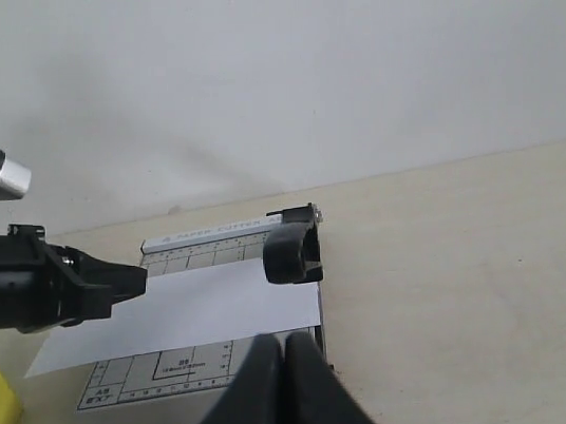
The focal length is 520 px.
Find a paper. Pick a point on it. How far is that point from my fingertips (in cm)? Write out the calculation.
Where the fingertips would meet: pixel (282, 368), depth ~ 12.0 cm
Paper: pixel (217, 303), depth ~ 45.3 cm
Forward = object depth - fingertip depth = 45.3 - 12.0 = 33.3 cm
Right of the fingertips ~ -5.8 cm
Down from the fingertips ~ 3.1 cm
Straight-line distance = sqrt(forward**2 + right**2 + down**2) = sqrt(33.3**2 + (-5.8)**2 + 3.1**2) = 33.9 cm
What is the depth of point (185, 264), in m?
0.525
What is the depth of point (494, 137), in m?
0.644
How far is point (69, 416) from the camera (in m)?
0.430
